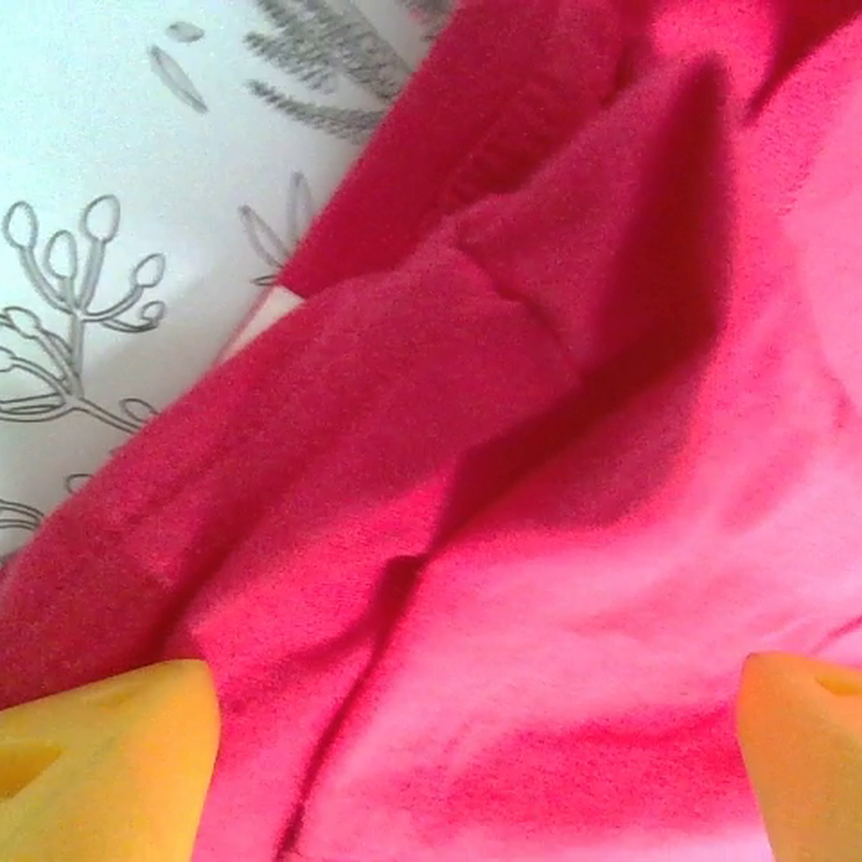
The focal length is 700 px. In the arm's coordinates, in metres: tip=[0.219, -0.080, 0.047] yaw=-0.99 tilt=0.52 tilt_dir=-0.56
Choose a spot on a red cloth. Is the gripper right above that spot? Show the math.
Red cloth: at (476, 530)
Spot straight below the gripper: (416, 620)
Offset right in the image ≈ 0.010 m
Offset up in the image ≈ 0.015 m
Image right, in the arm's axes = (cos(yaw), sin(yaw)) = (cos(-0.99), sin(-0.99)) = (0.549, -0.836)
Image up, in the arm's axes = (-sin(yaw), cos(yaw)) = (0.836, 0.549)
Move = offset right × image right + offset up × image up = 0.010 × (0.549, -0.836) + 0.015 × (0.836, 0.549) = (0.018, 0.000) m
Target = tip + move = (0.219, -0.080) + (0.018, 0.000) = (0.237, -0.080) m
Length of the move = √(0.018² + 0.000²) = 0.018 m
Lined up (within 0.02 m)? 0.018 < 0.02, so yes
